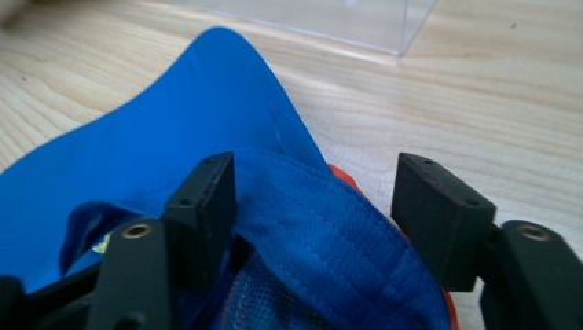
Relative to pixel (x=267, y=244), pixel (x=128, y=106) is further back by 105 millimeters.
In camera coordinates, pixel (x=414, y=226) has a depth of 85 millimeters.
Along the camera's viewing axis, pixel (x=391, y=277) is 70 millimeters out.
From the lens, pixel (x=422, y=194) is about 81 millimeters away.
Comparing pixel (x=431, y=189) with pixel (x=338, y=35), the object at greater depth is pixel (x=338, y=35).
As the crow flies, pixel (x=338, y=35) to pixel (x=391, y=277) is 144 millimeters.
